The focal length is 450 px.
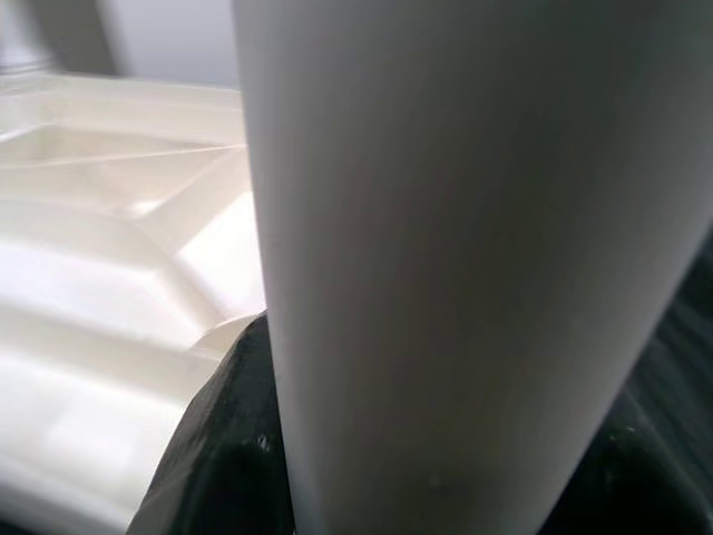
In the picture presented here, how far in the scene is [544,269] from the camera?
5.0 cm

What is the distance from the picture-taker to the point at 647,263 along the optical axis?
0.187ft

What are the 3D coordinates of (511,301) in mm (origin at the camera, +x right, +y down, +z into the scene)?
(18, 5, 52)

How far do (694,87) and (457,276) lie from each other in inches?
1.18

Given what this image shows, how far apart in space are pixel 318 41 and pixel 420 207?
2.0 cm

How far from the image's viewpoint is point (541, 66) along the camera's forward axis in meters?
0.042

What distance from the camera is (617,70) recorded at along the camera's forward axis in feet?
0.140

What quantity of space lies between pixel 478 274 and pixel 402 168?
0.015 m

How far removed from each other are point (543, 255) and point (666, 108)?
19 mm

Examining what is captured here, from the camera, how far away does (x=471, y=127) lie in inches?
1.74

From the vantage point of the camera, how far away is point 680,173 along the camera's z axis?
51 mm

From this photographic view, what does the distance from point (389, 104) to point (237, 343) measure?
4.4 centimetres

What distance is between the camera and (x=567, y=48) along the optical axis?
42 mm

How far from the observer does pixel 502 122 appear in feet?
0.143

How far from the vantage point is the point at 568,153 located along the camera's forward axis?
45mm

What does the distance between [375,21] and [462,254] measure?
25 mm

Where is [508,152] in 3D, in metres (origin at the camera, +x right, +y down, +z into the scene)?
(0.015, -0.011, 0.045)

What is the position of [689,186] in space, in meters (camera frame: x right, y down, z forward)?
(0.039, -0.009, 0.053)
